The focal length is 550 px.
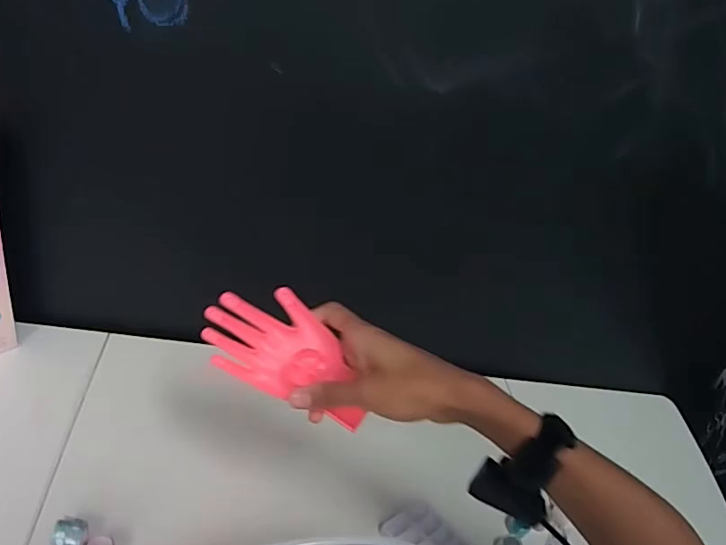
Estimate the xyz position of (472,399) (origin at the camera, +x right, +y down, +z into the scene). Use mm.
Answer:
(86, 91, 404)

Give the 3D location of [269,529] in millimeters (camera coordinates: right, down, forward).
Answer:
(-82, 253, 500)

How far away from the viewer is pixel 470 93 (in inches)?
23.51

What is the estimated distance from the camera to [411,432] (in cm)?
66.1

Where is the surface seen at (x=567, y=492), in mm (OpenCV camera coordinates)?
(158, 145, 356)

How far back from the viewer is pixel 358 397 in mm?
418

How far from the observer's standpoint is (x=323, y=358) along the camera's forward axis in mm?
457

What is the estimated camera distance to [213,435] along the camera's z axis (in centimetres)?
58.1

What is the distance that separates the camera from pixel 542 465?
426mm

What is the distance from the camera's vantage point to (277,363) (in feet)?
1.514

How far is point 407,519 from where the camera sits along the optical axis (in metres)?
0.553

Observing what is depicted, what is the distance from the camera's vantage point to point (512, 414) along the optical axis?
0.401 meters
